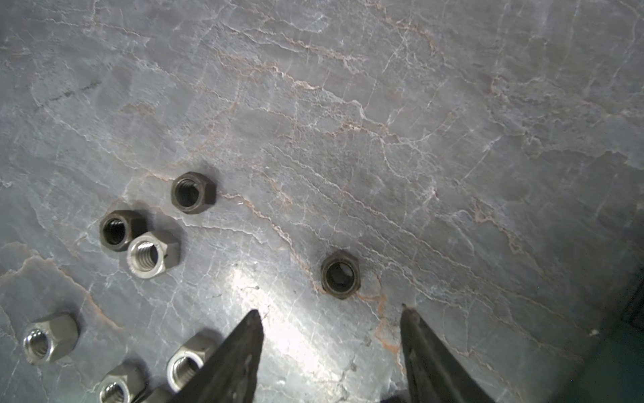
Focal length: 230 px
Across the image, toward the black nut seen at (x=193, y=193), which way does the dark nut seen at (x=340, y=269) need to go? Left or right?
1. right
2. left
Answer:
2. left
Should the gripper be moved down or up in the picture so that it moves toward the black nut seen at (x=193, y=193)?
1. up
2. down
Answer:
1. up
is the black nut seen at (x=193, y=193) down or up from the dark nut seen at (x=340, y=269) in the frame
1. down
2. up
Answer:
2. up
